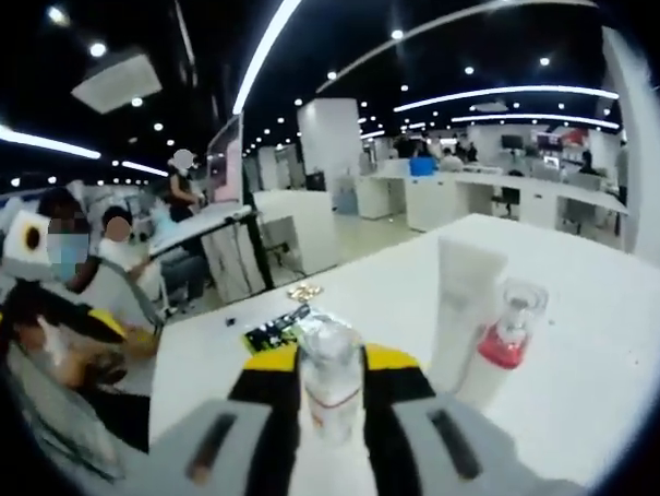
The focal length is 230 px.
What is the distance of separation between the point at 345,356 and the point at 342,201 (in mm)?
4363

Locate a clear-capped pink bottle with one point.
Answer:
[504,340]

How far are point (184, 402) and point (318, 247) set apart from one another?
1.904 m

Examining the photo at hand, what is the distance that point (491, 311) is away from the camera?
126mm

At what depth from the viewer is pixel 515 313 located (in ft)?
0.345

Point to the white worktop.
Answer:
(594,346)

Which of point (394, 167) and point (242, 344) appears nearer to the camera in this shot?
point (242, 344)

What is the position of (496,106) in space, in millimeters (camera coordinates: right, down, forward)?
(3894, -3293, 3473)

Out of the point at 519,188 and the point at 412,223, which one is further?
the point at 412,223

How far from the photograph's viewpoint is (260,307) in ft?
1.463

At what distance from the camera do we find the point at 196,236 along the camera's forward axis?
0.428m

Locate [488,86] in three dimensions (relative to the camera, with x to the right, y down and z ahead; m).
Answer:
(3.138, -3.192, 2.838)

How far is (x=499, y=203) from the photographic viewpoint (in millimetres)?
2512

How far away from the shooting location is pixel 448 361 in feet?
0.537

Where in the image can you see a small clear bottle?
[331,378]

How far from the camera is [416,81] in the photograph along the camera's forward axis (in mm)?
3402

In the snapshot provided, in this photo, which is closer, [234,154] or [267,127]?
[234,154]

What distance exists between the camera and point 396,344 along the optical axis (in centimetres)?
29.8

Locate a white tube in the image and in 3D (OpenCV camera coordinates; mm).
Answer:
(460, 313), at (99, 50, 148)

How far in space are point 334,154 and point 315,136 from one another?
0.541 metres

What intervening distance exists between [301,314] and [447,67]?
443.4cm
